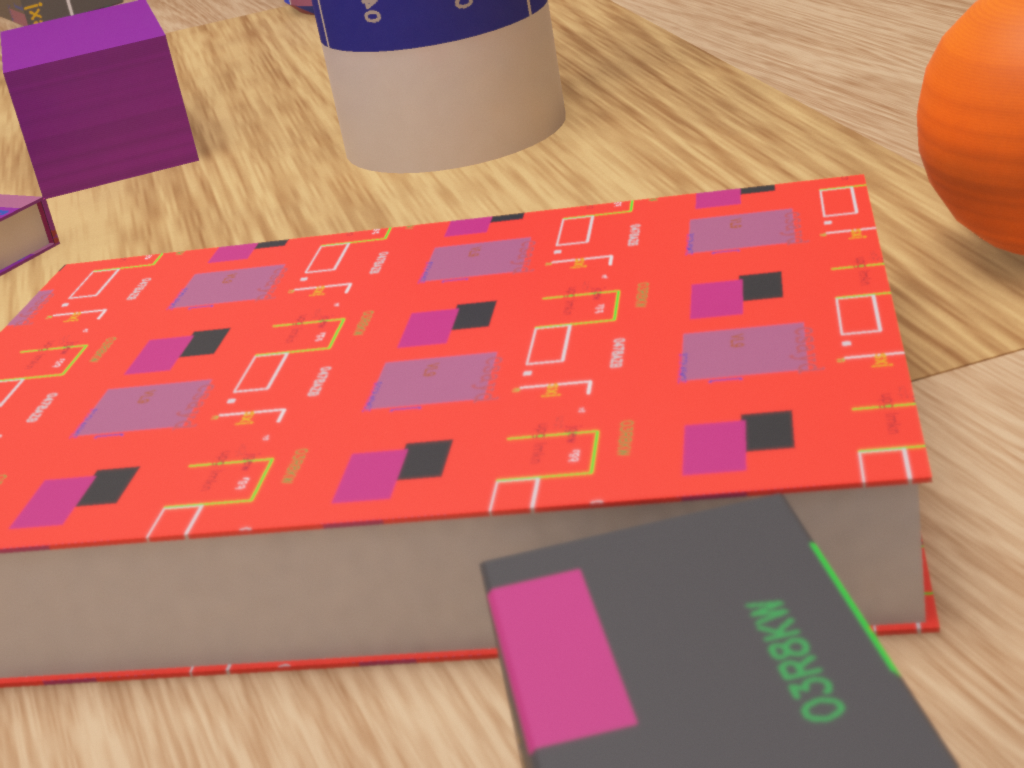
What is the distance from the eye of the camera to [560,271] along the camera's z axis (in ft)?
1.076

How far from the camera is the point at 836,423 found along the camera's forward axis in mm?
252

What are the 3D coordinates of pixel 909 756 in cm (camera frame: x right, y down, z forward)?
(4.3, 4.1, 16.9)

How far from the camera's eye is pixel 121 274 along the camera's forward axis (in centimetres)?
37.2

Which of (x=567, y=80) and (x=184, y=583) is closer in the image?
(x=184, y=583)

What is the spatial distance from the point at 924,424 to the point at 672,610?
0.401ft

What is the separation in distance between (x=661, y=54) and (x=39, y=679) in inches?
14.65

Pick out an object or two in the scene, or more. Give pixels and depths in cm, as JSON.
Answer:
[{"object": "book", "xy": [439, 426], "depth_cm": 27.4}]

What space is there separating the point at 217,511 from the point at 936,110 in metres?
0.186

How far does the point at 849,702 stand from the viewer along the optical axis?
179mm

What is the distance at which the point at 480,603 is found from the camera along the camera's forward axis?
256mm

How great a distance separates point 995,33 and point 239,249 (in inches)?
7.07

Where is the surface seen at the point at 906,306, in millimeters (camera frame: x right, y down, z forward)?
(90, -18, 352)

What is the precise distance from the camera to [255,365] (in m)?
0.311

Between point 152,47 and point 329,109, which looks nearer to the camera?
point 152,47

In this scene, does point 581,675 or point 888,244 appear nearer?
point 581,675

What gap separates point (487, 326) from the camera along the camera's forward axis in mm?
309

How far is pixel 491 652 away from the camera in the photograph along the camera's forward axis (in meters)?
0.259
